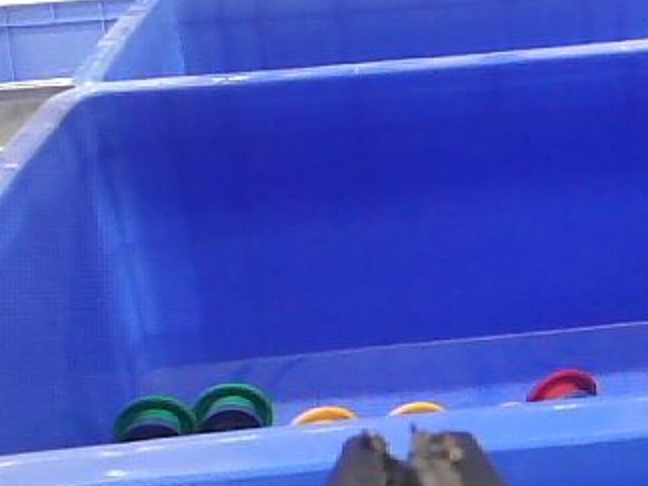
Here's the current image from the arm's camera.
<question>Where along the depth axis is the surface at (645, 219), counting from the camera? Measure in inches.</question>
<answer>20.4</answer>
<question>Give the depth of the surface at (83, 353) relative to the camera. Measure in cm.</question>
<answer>43.9</answer>
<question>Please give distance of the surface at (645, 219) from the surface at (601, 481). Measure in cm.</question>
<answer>33.2</answer>
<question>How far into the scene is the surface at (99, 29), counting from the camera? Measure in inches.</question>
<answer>60.2</answer>
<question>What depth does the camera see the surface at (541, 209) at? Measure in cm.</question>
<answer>51.5</answer>
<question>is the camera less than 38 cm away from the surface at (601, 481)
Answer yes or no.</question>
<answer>Yes.</answer>
